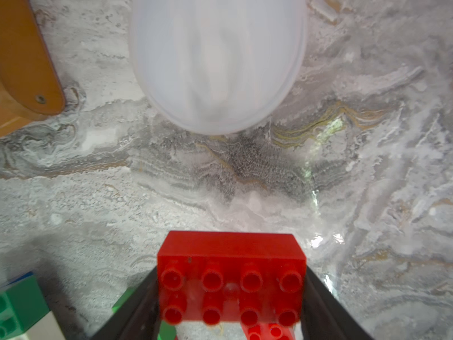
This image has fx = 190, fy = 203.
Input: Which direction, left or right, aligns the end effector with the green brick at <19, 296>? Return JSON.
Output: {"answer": "left"}
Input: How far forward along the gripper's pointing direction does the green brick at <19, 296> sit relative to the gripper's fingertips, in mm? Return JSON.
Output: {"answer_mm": 24}
